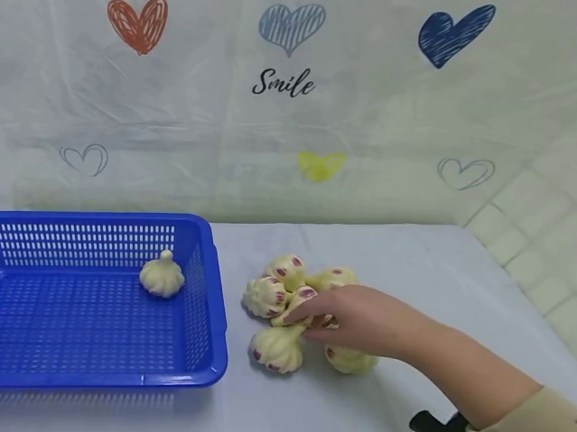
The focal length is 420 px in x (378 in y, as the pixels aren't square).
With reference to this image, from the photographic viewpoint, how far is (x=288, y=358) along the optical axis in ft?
1.69

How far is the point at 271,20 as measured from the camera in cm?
55.3

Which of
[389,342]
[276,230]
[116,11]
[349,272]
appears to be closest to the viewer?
[389,342]

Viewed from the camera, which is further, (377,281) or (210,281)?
(377,281)

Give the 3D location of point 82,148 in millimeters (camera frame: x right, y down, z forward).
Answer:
(-324, -122, 627)

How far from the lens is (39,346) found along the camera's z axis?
47.8 cm

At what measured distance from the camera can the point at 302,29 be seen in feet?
1.88

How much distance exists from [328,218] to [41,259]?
0.51 metres

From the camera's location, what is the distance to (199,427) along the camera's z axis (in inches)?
18.35

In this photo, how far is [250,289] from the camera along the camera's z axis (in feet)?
1.94

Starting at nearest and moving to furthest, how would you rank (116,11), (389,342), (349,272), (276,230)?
(389,342) < (116,11) < (349,272) < (276,230)

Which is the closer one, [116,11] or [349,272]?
[116,11]

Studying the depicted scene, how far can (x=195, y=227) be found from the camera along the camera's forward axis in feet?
1.84

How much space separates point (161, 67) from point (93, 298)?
0.37 meters

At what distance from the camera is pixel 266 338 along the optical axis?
52.3 cm

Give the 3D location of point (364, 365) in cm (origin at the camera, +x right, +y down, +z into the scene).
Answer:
(8.6, 19.8, 55.1)

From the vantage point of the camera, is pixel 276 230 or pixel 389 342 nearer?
pixel 389 342

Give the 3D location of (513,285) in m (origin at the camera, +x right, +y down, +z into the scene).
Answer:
(0.323, 0.116, 0.755)

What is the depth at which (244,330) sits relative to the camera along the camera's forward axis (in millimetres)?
575

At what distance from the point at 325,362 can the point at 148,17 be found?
531 millimetres

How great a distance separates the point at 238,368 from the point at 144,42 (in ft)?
1.58

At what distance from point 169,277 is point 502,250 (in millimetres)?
535

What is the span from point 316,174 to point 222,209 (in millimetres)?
178
